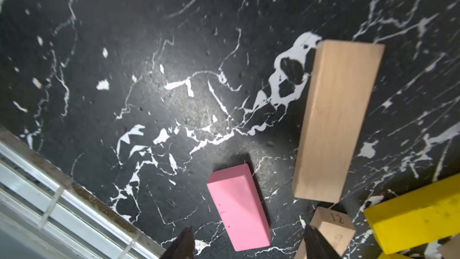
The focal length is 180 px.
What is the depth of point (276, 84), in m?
0.112
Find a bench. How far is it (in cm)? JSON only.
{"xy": [139, 51], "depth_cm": 11.4}
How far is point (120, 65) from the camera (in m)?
0.118
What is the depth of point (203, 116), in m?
0.124
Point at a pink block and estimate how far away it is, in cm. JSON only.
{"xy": [238, 207], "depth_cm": 12.8}
